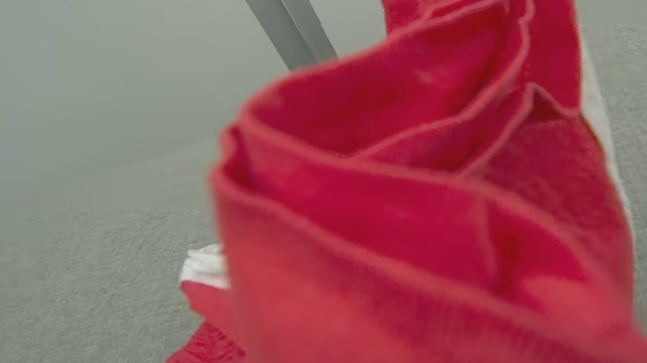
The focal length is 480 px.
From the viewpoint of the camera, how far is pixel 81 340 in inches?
11.47

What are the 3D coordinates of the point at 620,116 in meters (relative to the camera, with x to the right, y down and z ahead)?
(0.155, -0.033, 0.226)

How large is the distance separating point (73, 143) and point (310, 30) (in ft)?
1.451

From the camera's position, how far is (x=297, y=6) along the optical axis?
0.599m

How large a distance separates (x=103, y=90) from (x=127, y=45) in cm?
9.4

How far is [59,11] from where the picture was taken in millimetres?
645

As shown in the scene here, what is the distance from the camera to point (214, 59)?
2.217ft

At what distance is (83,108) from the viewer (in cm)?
76.1

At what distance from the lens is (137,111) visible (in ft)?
2.485

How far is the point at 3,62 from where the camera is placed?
71.4cm

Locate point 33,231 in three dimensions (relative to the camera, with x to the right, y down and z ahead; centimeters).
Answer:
(-22.4, 3.7, 41.7)

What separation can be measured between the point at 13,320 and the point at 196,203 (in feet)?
0.425

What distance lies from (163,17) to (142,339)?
1.585 ft

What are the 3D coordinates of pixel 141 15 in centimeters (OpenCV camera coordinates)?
(-23.3, -21.6, 63.8)

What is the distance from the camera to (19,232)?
16.84 inches

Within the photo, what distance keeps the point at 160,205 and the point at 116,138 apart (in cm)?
49.7

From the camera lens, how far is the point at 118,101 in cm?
74.7
